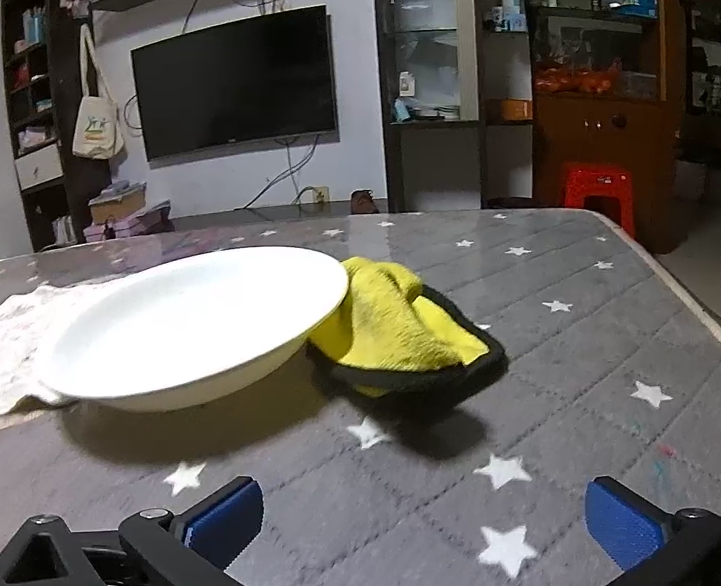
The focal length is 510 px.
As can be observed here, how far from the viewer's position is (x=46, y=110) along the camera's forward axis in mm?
2166

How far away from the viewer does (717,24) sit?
293.8cm

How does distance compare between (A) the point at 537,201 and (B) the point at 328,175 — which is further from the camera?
(B) the point at 328,175

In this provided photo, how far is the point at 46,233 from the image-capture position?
2470mm

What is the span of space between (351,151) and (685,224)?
84.23 inches

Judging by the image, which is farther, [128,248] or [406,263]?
[128,248]

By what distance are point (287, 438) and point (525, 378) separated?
0.14 metres

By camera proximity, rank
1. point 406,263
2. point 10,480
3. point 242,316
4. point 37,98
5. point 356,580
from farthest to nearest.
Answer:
point 37,98, point 406,263, point 242,316, point 10,480, point 356,580

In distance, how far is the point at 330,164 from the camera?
2417 millimetres

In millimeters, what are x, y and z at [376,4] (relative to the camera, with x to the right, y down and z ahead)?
(28, -1112, 1741)

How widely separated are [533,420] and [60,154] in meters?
2.69

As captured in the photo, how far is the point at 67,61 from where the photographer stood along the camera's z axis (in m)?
2.14

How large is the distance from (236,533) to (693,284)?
2.40 m

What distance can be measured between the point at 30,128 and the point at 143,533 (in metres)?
2.94

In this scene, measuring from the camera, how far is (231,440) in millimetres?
257

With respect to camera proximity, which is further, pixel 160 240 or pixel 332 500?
pixel 160 240

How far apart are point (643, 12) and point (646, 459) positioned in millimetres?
2548

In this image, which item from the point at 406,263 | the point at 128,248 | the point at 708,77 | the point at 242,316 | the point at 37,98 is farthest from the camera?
the point at 708,77

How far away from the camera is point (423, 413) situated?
26.0 cm

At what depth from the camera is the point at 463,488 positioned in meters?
0.21

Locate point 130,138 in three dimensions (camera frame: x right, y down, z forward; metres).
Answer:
(-1.253, -0.855, 2.480)

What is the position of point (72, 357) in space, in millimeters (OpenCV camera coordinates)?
(-204, 38, 316)

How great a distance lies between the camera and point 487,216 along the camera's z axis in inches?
24.19
